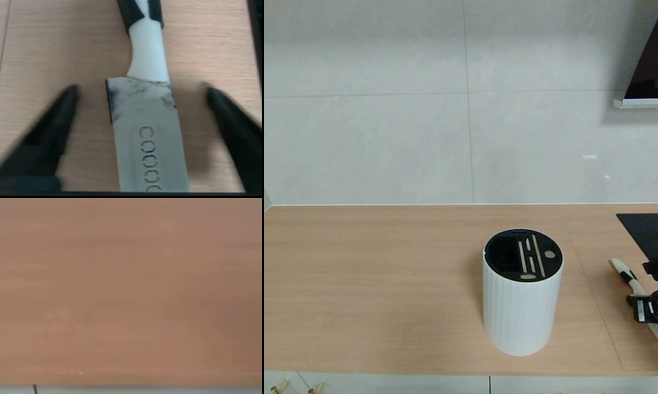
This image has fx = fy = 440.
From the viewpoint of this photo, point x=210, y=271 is 57.1 cm away.
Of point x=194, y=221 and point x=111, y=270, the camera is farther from point x=194, y=221.
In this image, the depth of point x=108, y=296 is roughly 52.1 cm.
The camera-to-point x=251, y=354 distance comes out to 44.2 cm.
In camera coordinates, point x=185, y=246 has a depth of 62.6 cm.
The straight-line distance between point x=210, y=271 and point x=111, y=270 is 12.9 cm.
